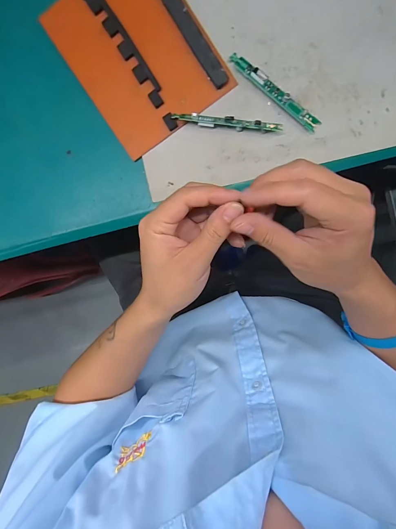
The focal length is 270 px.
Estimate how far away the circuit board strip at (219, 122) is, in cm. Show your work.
Edge pixels: (171, 115), (282, 129)
Real span ~ 11.3 cm
Apparent span = sqrt((282 - 171)**2 + (129 - 115)**2) = 112 px
Depth = focal length * real span / apparent span = 270 * 11.3 / 112 = 27.2 cm
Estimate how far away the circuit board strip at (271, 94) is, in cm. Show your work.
Edge pixels: (231, 54), (316, 127)
Real span ~ 11.0 cm
Apparent span = sqrt((316 - 231)**2 + (127 - 54)**2) = 112 px
Depth = focal length * real span / apparent span = 270 * 11.0 / 112 = 26.5 cm
